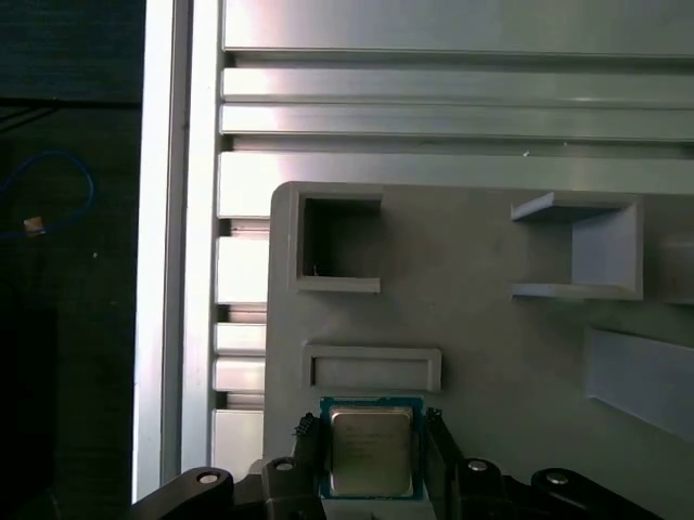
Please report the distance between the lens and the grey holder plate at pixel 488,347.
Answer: About 7.4 inches.
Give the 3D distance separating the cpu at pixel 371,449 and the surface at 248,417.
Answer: About 2.8 inches.
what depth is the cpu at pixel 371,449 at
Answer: About 5.8 inches.
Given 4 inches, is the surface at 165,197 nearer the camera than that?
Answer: No.
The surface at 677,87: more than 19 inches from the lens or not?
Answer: No.
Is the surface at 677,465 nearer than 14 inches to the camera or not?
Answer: Yes.
